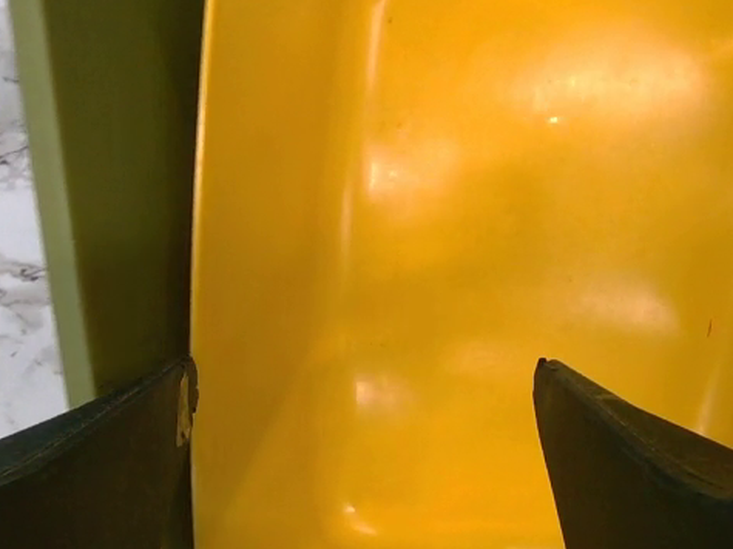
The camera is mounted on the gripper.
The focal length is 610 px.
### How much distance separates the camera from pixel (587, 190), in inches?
9.9 in.

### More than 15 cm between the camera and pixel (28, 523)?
No.

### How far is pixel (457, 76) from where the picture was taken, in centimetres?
24.9 cm.

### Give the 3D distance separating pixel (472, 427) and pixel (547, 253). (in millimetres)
86 mm.

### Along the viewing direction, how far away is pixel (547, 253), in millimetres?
258 mm.

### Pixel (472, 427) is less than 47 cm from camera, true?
Yes.

